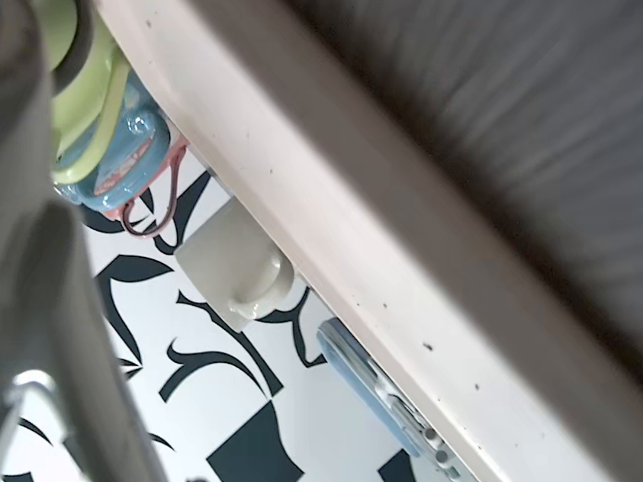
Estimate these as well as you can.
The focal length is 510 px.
Find the depth of the surface at x=233, y=416.
=> 808 mm
Depth estimate for the surface at x=223, y=408, please.
=> 809 mm
Measure the surface at x=143, y=377 to the surface at x=223, y=408, straight line.
=> 137 mm
How do the surface at x=258, y=268 and the surface at x=146, y=460 compare, which is closer to the camera?
=> The surface at x=146, y=460
the depth at the surface at x=143, y=377?
=> 804 mm
the depth at the surface at x=398, y=13?
=> 65 mm
i need the depth for the surface at x=172, y=355
=> 810 mm
